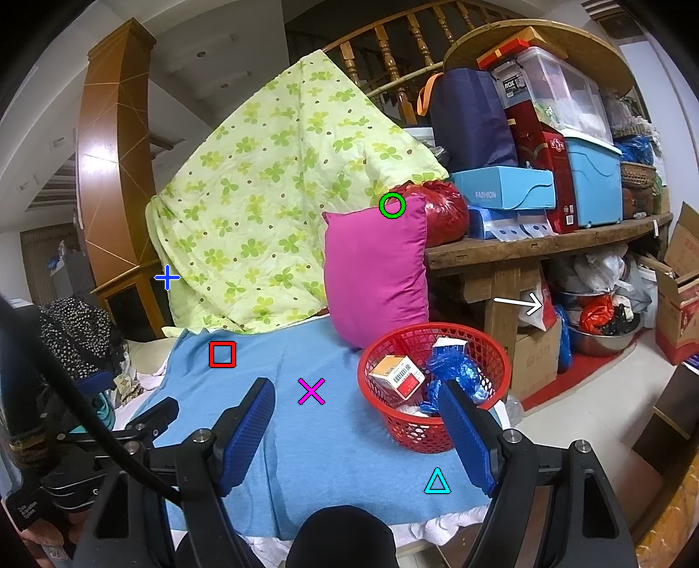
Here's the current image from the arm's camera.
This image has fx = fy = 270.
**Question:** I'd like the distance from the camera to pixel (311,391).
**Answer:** 0.600 m

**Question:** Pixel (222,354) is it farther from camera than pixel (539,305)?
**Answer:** Yes

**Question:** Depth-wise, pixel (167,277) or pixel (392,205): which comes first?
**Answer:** Pixel (392,205)

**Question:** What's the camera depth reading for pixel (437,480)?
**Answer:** 0.346 m

